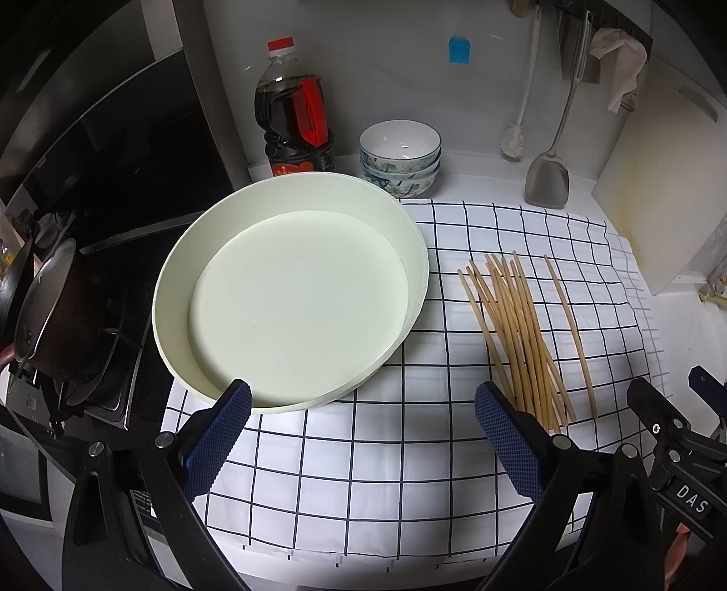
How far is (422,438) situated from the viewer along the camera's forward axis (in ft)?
0.783

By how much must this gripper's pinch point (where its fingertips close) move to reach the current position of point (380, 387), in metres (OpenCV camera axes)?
(0.017, 0.048, 0.137)

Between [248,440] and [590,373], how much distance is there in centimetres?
39.9

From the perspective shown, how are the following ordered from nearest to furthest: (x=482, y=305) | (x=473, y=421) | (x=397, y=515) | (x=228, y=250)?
1. (x=397, y=515)
2. (x=473, y=421)
3. (x=482, y=305)
4. (x=228, y=250)

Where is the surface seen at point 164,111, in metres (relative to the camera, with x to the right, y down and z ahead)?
(-0.283, -0.273, 0.246)

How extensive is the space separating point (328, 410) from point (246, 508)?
0.444ft

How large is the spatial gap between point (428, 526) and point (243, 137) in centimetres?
59.4

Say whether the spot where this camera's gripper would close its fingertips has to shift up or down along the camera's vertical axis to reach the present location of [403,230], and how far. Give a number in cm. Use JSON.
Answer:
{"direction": "up", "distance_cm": 11.3}

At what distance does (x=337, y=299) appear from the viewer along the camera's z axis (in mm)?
295

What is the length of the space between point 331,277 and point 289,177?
150 millimetres

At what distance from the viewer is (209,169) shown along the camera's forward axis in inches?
13.84

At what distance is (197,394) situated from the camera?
18.6 centimetres

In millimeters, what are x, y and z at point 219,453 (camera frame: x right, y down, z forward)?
(-49, 50, 75)

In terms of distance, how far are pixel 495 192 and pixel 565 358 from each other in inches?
12.07

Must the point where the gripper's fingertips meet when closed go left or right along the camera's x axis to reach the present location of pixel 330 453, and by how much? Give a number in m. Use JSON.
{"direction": "left", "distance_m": 0.031}

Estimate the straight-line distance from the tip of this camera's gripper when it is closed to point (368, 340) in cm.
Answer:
13.9

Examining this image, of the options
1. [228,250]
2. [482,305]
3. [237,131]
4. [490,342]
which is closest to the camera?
[490,342]

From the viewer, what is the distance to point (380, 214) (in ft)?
1.044

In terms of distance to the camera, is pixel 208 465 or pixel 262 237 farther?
pixel 262 237

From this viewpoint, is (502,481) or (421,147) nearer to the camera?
(502,481)

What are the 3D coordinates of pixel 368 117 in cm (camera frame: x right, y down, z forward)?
(0.7, -29.9, 37.6)

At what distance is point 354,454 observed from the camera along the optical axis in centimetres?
23.3

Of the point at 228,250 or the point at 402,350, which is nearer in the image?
the point at 402,350

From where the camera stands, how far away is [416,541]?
182 millimetres

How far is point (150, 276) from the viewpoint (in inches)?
14.41

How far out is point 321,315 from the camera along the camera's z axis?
28.6 cm

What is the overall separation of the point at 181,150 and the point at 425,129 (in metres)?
0.373
